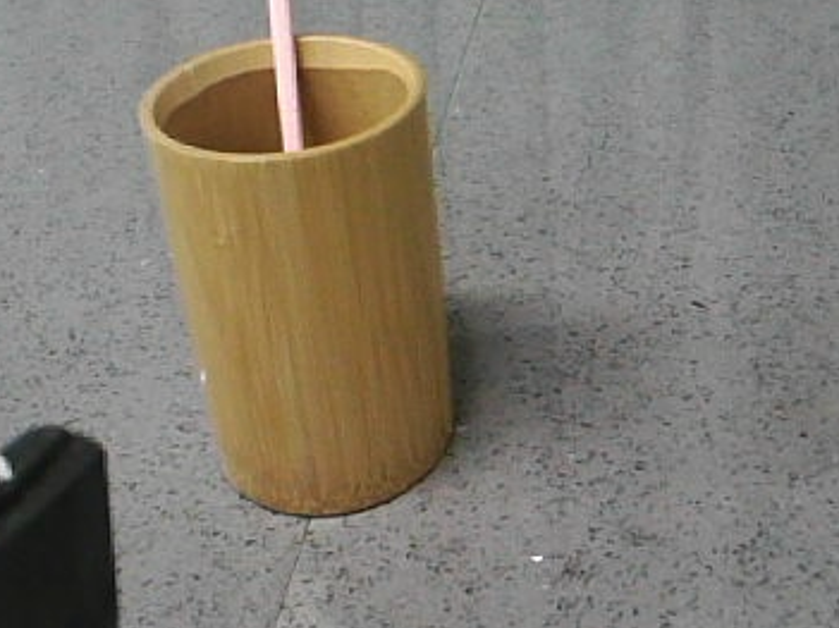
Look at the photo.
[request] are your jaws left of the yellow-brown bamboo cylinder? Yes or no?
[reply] No.
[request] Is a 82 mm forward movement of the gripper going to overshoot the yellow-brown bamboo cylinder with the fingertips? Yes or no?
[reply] No.
